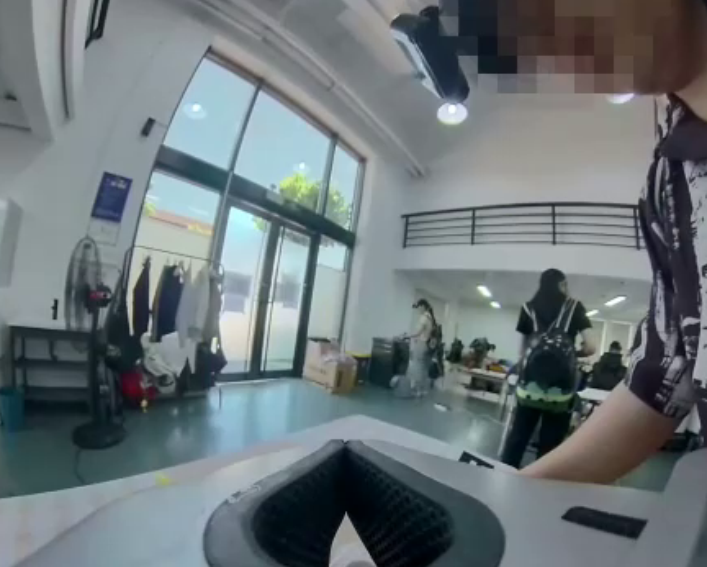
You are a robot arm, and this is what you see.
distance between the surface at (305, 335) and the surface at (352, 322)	108cm
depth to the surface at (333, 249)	479cm
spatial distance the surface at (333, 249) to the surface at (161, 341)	341cm
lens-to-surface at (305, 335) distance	414cm
